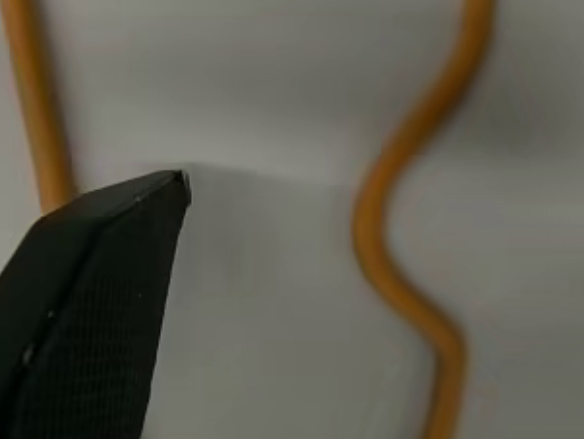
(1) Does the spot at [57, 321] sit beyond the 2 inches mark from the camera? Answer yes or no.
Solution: yes
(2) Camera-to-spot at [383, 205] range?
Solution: I'd say 4.6 inches.
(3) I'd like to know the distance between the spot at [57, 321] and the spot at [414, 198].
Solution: That's roughly 2.5 inches.
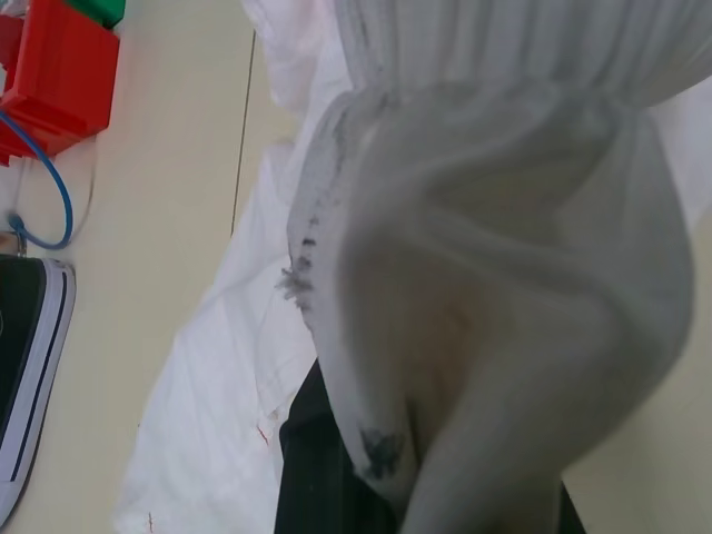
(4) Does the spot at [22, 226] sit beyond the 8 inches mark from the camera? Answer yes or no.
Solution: yes
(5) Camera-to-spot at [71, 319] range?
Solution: I'd say 15.0 inches.
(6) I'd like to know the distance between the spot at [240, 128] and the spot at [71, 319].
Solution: That's roughly 9.4 inches.
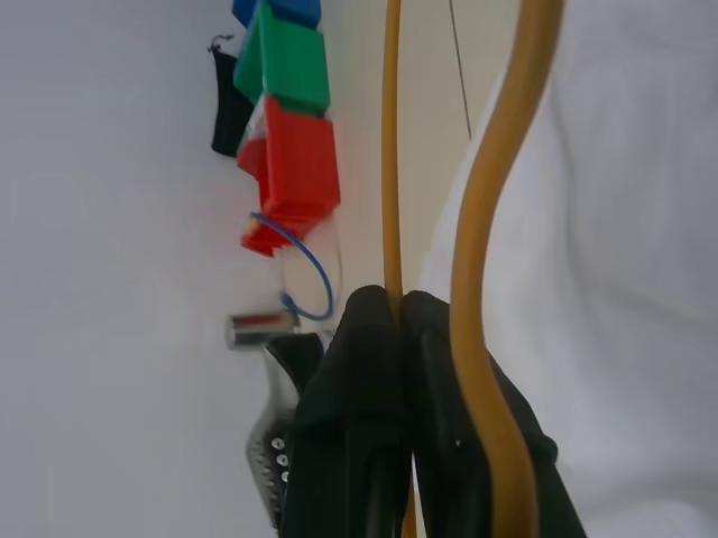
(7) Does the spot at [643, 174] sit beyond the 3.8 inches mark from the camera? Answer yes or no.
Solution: yes
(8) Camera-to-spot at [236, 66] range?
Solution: I'd say 23.9 inches.
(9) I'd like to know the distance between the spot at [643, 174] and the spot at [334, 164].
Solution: That's roughly 13.8 inches.
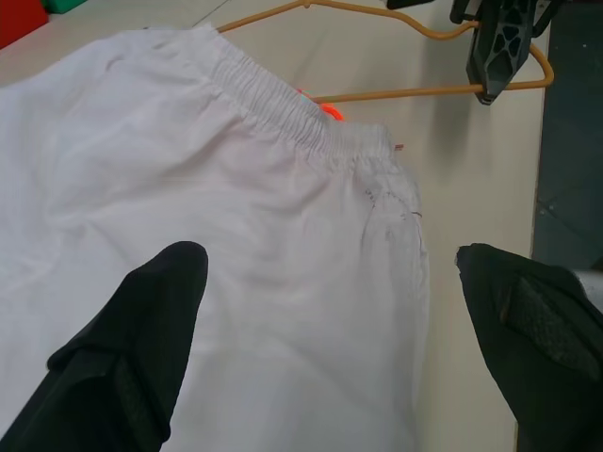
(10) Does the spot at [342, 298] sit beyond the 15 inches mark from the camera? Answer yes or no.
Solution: no
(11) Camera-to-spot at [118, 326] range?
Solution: I'd say 2.5 inches.
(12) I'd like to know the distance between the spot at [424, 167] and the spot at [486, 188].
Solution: That's roughly 1.7 inches.
